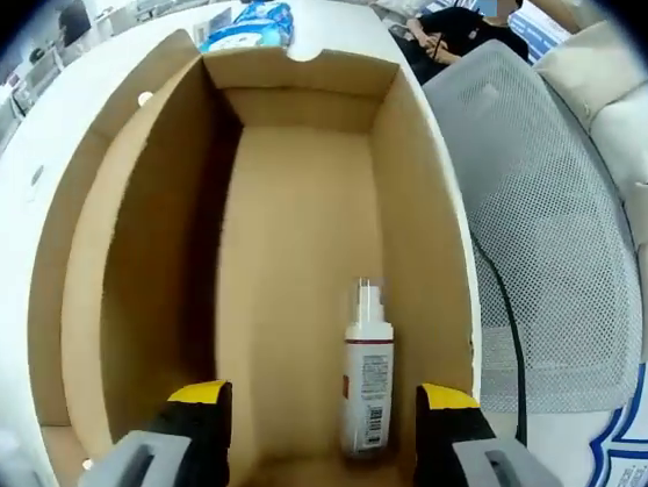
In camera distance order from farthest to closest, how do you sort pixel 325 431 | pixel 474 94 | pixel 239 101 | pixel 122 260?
pixel 474 94 > pixel 239 101 > pixel 325 431 > pixel 122 260

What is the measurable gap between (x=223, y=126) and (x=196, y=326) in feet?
0.561

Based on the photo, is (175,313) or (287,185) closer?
(175,313)

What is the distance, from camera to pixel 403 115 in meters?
0.152

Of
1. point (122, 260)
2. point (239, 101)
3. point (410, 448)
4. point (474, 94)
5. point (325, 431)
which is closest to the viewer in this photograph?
point (122, 260)

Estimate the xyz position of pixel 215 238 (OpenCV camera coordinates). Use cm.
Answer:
(-8.0, -0.5, 16.8)

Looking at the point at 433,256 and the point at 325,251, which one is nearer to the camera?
the point at 433,256

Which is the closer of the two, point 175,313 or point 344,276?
point 175,313

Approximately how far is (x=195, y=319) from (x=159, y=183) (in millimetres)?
92

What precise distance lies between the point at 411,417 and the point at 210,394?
114mm

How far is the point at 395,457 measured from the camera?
11.3 cm

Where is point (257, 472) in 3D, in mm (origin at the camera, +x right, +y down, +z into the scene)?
(-49, 159, 111)

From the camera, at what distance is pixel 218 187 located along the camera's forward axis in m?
0.181

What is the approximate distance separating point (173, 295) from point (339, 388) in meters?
0.124

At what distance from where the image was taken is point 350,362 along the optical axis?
0.134 metres

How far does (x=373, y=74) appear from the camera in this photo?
0.158 metres

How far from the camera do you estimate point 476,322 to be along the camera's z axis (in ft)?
0.281

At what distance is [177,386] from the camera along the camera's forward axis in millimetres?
108

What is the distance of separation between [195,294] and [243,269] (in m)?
0.039

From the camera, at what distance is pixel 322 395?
0.141 m

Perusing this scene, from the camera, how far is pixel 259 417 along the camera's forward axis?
0.130m

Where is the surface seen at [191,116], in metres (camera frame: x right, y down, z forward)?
(-0.091, -0.091, 0.135)

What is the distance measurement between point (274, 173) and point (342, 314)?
0.123 m
